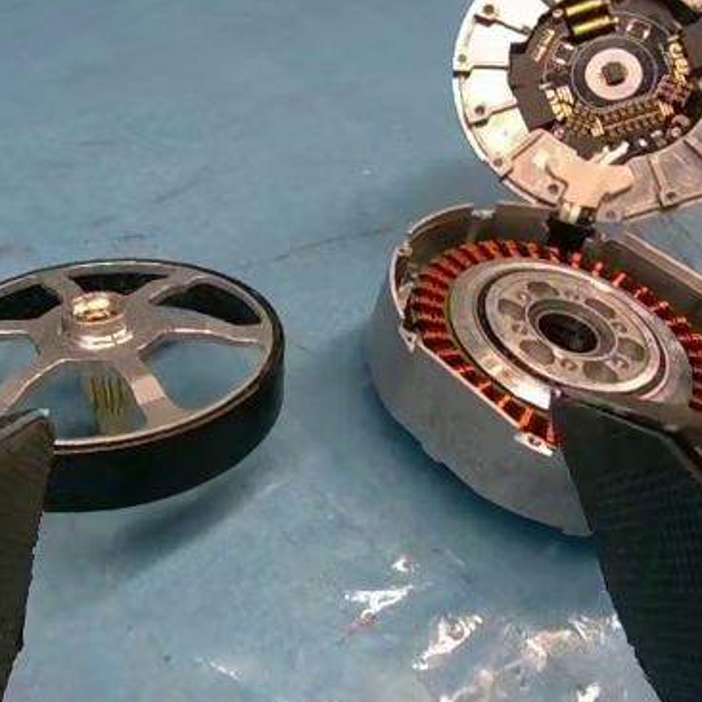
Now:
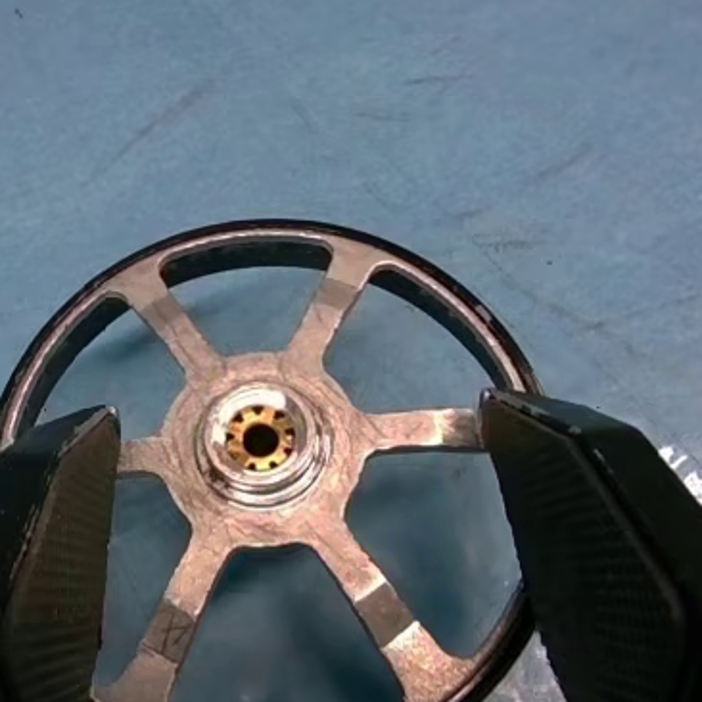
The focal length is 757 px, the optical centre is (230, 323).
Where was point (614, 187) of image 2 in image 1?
[209, 203]
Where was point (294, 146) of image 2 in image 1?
out of view
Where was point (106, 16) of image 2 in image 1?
out of view
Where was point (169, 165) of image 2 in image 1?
out of view
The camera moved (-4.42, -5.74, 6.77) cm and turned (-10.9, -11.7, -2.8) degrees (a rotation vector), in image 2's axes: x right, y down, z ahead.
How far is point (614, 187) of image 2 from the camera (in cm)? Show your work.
Match in image 1: (209, 203)
Lens distortion: small
With the camera's turn undone = (209, 203) rotated by (10.9, 11.7, 2.8) degrees = (378, 48)
Parallax in x = 378 − 614 = -236 px
Pixels from centre = 378 − 230 = 148 px
Depth = (focal length × move right − pixels from centre × move ahead) ÷ parallax = (757 × (-4.42) − 148 × 6.77) ÷ (-236) = (-3345.94 − 1001.96) ÷ (-236) = -4347.9 ÷ (-236) = 18.4 cm
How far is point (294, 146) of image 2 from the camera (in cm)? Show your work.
Match in image 1: out of view, so can't triangulate
Estimated depth ≈ 19.0 cm
